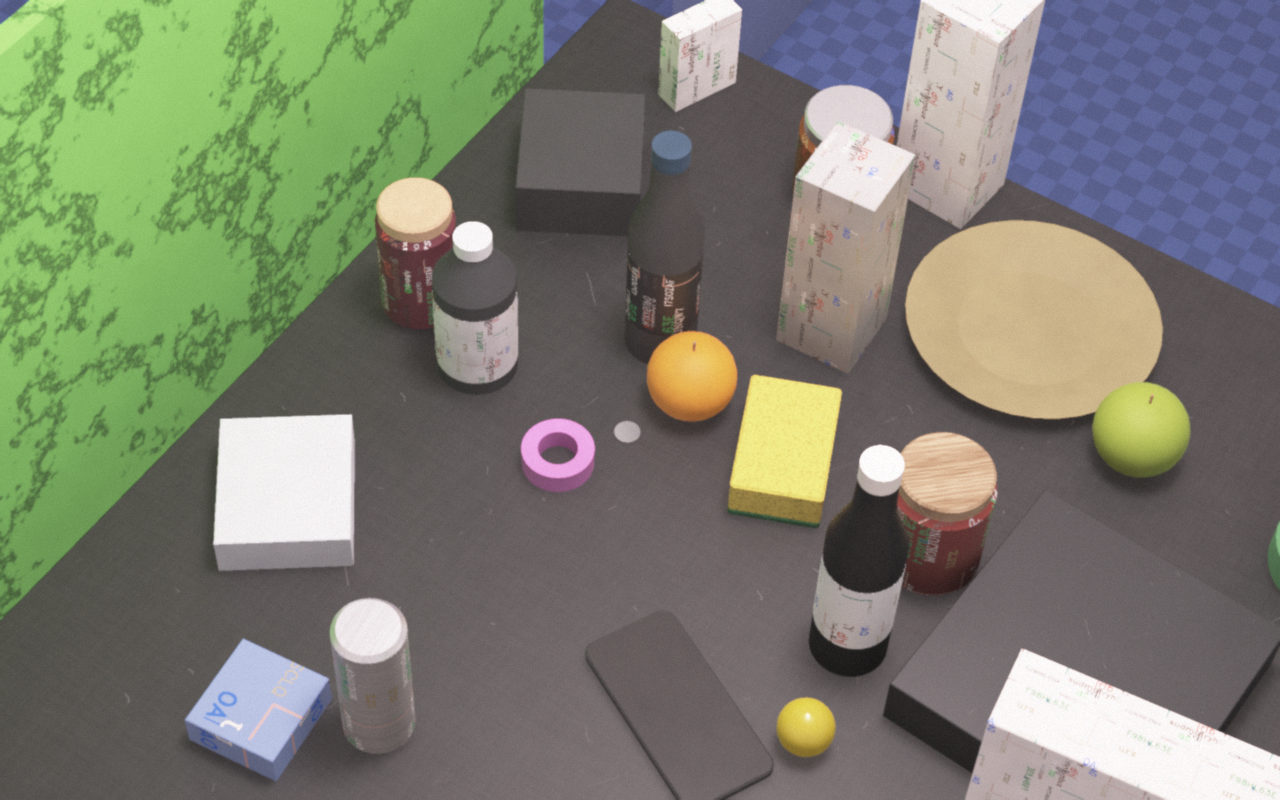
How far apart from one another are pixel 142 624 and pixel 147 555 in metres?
0.06

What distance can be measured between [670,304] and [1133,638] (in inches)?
17.53

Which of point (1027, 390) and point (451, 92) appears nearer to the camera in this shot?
point (1027, 390)

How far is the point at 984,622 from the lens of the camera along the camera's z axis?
1.74 metres

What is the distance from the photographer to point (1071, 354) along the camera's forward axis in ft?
6.42

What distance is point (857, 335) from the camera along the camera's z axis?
1.91m

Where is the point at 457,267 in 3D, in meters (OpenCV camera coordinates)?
(-0.141, -0.102, 1.824)

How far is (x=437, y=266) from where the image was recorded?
72.78 inches

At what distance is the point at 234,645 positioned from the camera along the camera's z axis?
176.7 centimetres

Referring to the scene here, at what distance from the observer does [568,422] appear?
74.01 inches

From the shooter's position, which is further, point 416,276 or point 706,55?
point 706,55

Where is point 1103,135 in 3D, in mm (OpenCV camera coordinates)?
(641, -366, 3264)

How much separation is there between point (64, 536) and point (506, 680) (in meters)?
0.46

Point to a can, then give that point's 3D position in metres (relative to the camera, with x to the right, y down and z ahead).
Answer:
(373, 675), at (-0.183, 0.190, 1.624)

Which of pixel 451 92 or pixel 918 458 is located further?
pixel 451 92

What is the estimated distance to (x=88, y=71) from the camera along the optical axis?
5.590 feet

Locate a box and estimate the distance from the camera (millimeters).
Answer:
(285, 493), 1807 millimeters

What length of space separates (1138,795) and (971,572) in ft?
1.40

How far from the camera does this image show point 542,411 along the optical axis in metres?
1.91
